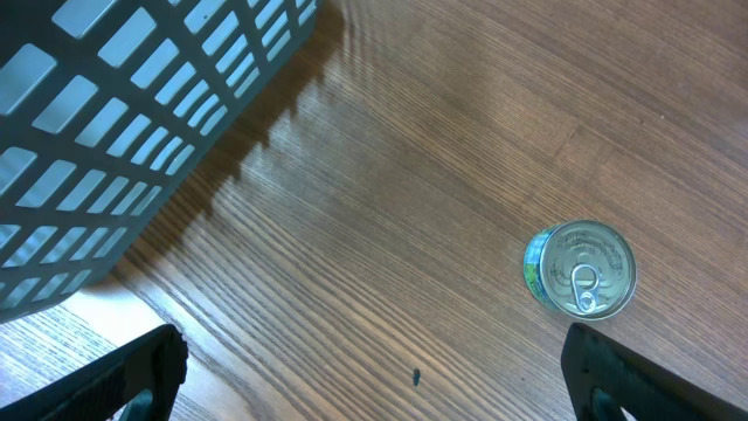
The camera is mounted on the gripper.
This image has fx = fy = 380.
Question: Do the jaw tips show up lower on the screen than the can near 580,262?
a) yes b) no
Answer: a

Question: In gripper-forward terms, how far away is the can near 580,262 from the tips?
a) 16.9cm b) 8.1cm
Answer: a

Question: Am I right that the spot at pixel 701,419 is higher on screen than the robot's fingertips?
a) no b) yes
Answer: a

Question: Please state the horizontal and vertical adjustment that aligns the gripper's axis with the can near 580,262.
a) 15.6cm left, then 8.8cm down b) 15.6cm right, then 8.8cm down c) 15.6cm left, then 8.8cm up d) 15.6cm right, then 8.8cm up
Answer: b

